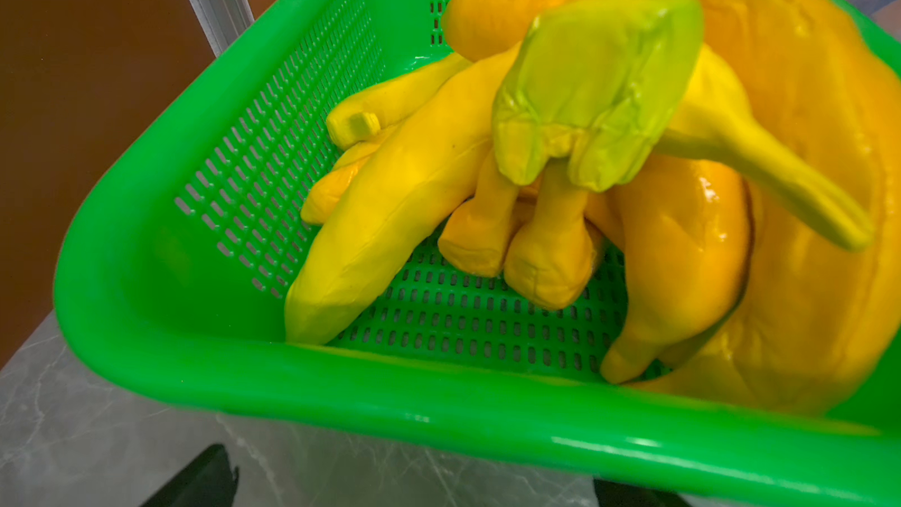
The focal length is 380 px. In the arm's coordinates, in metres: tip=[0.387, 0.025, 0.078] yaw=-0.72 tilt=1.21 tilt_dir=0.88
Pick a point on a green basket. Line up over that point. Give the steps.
Green basket: pixel (470, 416)
Where the gripper would land: (415, 462)
Offset right in the image ≈ 0.013 m
Offset up in the image ≈ -0.002 m
Image right, in the arm's axes = (cos(yaw), sin(yaw)) = (cos(-0.72), sin(-0.72)) = (0.752, -0.659)
Image up, in the arm's axes = (-sin(yaw), cos(yaw)) = (0.659, 0.752)
Move = offset right · image right + offset up · image up = 0.013 · (0.752, -0.659) + (-0.002) · (0.659, 0.752) = (0.008, -0.010) m
Goal = tip + move = (0.387, 0.025) + (0.008, -0.010) = (0.395, 0.015) m
Length of the move = √(0.008² + (-0.010)²) = 0.013 m
Lined up to begin with (within 0.02 m)? 0.013 < 0.02, so yes
